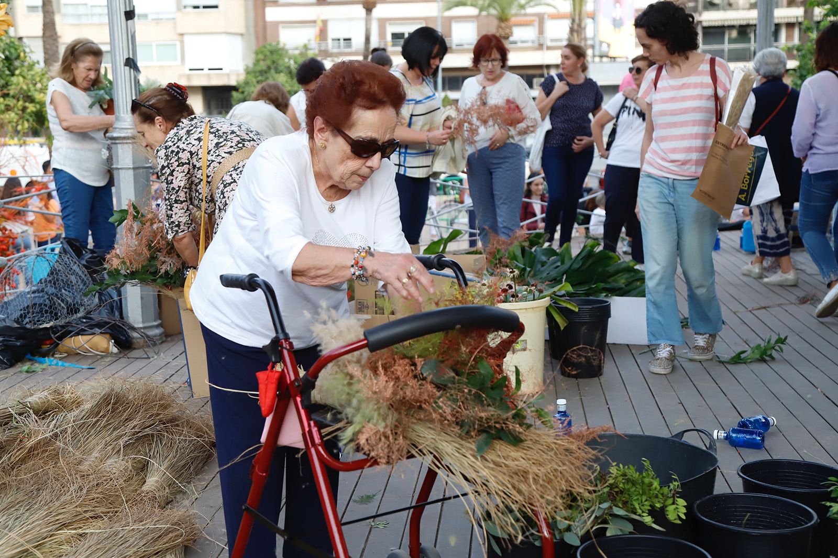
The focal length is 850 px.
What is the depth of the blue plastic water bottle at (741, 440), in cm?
404.3
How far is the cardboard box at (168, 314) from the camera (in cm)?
666.4
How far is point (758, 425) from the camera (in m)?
4.219
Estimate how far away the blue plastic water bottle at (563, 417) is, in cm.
213.5
